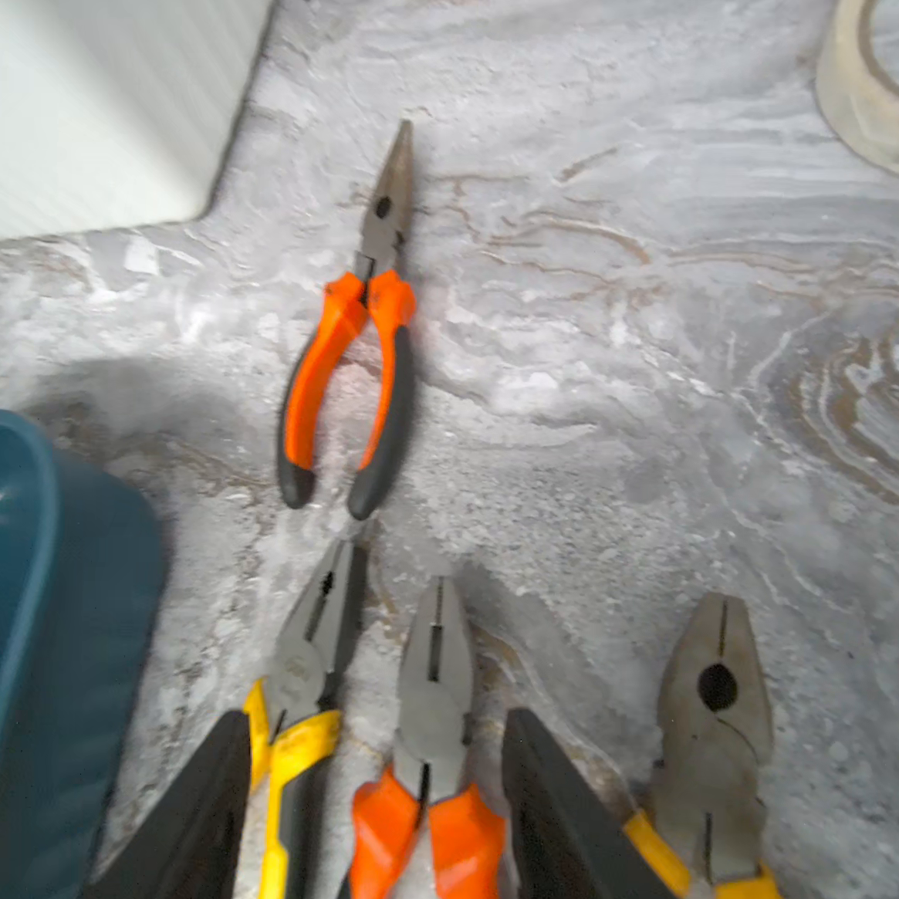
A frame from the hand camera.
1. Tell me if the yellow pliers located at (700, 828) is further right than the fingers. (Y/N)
Y
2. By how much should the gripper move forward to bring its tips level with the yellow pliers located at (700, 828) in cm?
approx. 1.2 centimeters
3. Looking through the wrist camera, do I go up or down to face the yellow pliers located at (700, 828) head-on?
down
